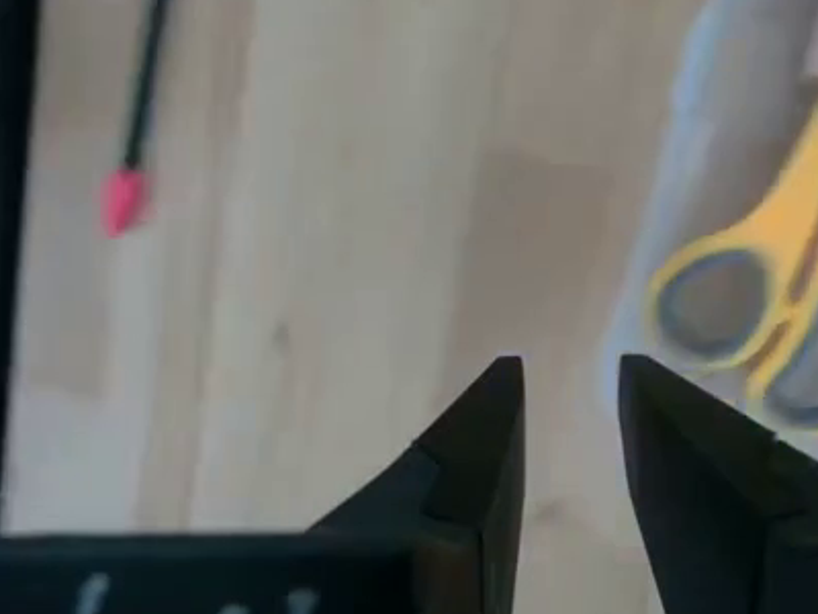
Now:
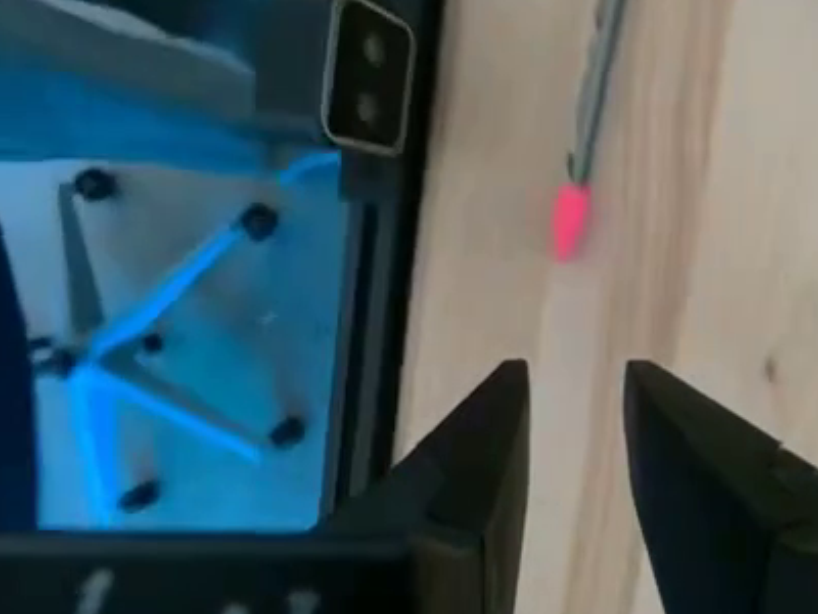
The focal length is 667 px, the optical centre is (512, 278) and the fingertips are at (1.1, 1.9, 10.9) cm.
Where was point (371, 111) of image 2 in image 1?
out of view
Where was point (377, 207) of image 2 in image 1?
out of view
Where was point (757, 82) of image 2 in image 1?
[268, 95]
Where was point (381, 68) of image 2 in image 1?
out of view
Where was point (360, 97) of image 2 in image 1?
out of view
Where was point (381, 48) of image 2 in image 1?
out of view
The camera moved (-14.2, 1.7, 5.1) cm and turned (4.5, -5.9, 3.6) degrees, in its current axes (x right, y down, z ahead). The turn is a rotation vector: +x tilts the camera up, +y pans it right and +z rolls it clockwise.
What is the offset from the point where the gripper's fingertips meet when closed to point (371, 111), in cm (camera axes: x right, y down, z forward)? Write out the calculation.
In image 1: out of view, so can't triangulate
Estimated depth ≈ 20.6 cm
Right of the camera = (x − centre x) × depth ÷ focal length = (371 − 512) × 20.6 ÷ 667 = -4.4 cm
Down from the camera = (y − centre y) × depth ÷ focal length = (111 − 278) × 20.6 ÷ 667 = -5.2 cm
Offset = (right, down, depth) − fingertips = (-4.4, -5.2, 20.6) − (1.1, 1.9, 10.9) = (-5.5, -7.1, 9.7) cm
Between the fingers? no
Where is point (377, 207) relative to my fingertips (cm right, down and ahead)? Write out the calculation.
In image 1: out of view, so can't triangulate
Estimated depth ≈ 23.6 cm
Right of the camera = (x − centre x) × depth ÷ focal length = (377 − 512) × 23.6 ÷ 667 = -4.8 cm
Down from the camera = (y − centre y) × depth ÷ focal length = (207 − 278) × 23.6 ÷ 667 = -2.5 cm
Offset = (right, down, depth) − fingertips = (-4.8, -2.5, 23.6) − (1.1, 1.9, 10.9) = (-5.9, -4.4, 12.7) cm
Between the fingers? no
